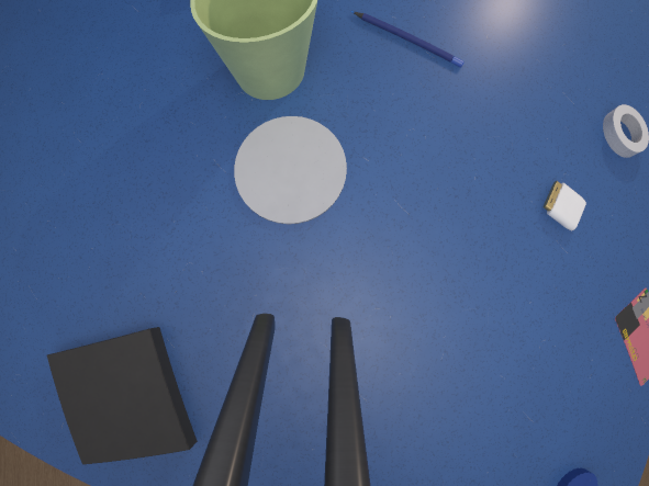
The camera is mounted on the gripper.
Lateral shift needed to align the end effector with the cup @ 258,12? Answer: 57 millimetres to the left, approximately.
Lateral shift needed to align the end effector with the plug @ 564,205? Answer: 213 millimetres to the right, approximately.
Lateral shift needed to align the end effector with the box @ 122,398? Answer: 154 millimetres to the left, approximately.
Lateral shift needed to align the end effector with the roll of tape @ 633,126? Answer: 324 millimetres to the right, approximately.
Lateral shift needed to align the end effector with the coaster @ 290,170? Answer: 27 millimetres to the left, approximately.
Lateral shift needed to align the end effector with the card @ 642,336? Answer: 318 millimetres to the right, approximately.
